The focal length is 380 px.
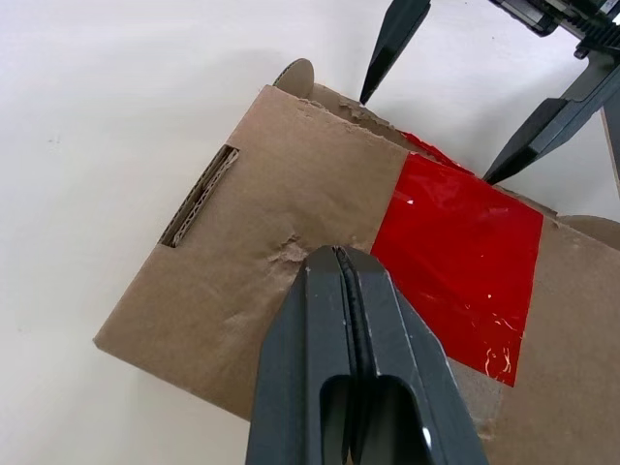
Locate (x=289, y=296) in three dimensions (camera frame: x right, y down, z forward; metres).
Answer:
(-0.004, 0.012, 0.075)

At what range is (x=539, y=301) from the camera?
4.24 inches

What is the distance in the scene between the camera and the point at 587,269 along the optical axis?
0.369 feet

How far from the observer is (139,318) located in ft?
0.306

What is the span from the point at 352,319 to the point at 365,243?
0.044 meters

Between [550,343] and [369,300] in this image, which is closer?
[369,300]

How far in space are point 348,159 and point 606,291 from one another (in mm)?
86

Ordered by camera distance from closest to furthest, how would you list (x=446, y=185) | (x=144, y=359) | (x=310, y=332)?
(x=310, y=332)
(x=144, y=359)
(x=446, y=185)

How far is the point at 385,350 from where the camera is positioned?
6.0 cm

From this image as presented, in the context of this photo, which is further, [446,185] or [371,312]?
[446,185]

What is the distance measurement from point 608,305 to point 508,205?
4.0 centimetres

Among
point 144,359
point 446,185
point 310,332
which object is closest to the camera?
point 310,332

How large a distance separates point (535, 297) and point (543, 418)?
32mm

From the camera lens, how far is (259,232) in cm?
10.5

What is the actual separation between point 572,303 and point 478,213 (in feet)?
0.120

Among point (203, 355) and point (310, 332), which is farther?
point (203, 355)

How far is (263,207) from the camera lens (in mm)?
108

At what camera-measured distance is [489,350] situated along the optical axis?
3.96 inches

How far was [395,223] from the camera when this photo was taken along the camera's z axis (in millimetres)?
112

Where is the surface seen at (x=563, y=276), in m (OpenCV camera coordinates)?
(0.075, 0.012, 0.111)

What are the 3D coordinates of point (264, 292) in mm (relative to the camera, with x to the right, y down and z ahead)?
(-12, 15, 98)

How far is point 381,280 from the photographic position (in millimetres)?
73

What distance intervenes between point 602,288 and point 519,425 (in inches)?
1.94
